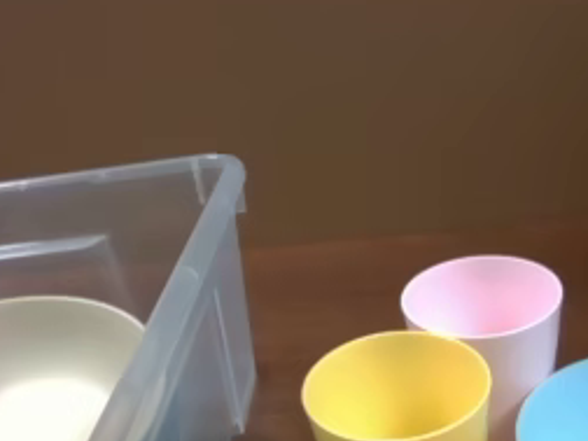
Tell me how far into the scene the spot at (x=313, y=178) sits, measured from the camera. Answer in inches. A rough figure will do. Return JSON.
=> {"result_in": 24}
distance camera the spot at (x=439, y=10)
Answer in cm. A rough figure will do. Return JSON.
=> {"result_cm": 55}
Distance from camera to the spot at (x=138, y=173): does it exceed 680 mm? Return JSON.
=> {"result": false}
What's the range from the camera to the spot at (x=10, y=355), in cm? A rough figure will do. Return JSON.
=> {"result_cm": 45}
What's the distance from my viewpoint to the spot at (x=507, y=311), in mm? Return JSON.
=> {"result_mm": 372}
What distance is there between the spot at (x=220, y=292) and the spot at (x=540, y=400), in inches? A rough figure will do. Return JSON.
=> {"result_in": 6}
